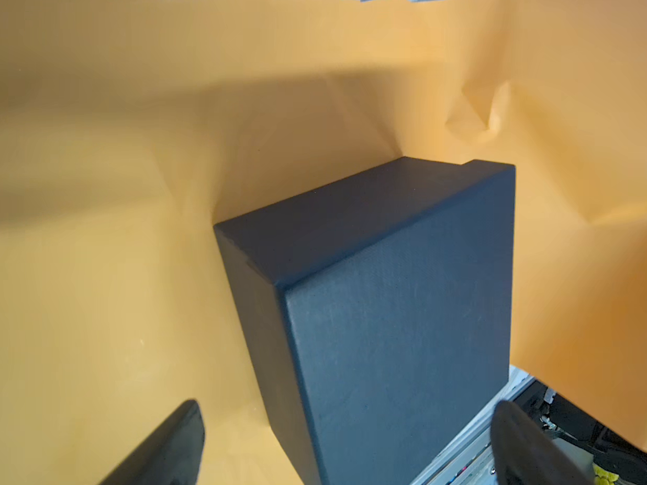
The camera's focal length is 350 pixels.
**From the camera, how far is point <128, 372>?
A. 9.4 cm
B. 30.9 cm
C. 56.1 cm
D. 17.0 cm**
D. 17.0 cm

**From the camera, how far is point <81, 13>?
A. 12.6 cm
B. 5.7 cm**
A. 12.6 cm

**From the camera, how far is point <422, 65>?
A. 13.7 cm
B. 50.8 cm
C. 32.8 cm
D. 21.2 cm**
D. 21.2 cm

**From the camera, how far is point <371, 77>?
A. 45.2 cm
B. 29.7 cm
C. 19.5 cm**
C. 19.5 cm

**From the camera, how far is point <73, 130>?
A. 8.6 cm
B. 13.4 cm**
B. 13.4 cm

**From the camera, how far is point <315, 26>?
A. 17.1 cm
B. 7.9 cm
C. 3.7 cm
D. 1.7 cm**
A. 17.1 cm

